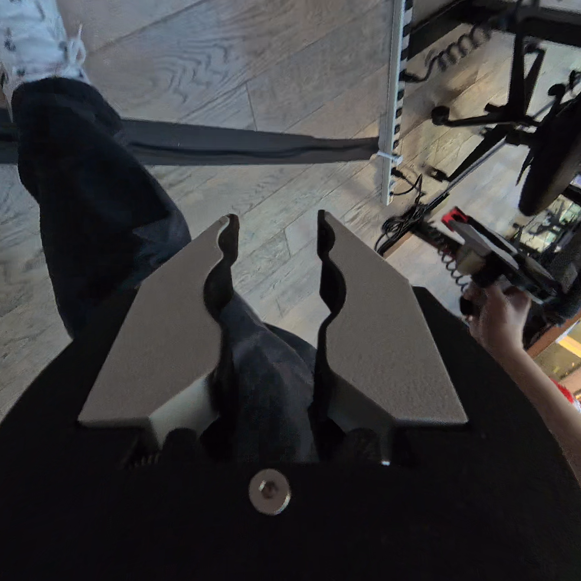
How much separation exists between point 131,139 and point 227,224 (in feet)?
2.082

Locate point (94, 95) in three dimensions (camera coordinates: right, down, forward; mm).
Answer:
(-243, -246, 399)

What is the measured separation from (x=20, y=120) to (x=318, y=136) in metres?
0.763

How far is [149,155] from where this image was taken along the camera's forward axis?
2.196 feet

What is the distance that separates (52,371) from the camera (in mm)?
74

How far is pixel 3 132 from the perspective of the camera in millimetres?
490

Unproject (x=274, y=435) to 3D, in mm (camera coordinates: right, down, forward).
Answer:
(-9, 77, 205)

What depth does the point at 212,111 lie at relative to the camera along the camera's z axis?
27.34 inches

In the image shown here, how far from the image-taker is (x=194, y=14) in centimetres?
55.1

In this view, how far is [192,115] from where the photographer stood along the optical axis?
671mm

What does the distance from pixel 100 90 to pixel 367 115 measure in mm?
788

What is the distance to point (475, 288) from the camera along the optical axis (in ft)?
1.694

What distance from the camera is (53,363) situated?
75 millimetres

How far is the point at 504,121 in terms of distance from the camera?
1.329 m

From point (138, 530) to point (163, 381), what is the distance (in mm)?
26

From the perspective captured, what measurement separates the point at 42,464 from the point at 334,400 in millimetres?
52

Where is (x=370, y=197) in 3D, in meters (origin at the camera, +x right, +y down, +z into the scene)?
(0.324, -0.397, 1.394)
